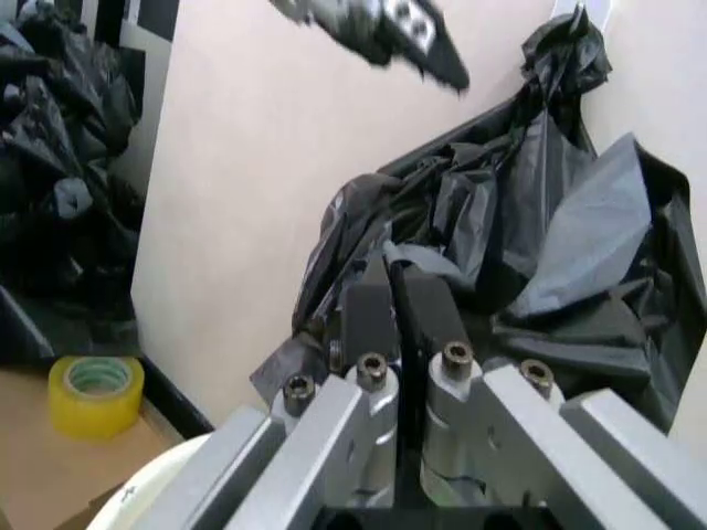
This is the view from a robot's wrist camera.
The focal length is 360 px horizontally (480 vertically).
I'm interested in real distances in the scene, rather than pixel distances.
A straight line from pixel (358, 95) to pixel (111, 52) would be 60 centimetres long.
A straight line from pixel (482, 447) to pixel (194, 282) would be 63 centimetres long.
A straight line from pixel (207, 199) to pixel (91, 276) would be 28 centimetres long.
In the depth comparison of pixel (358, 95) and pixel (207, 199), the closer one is pixel (358, 95).
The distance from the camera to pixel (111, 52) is 75 centimetres.
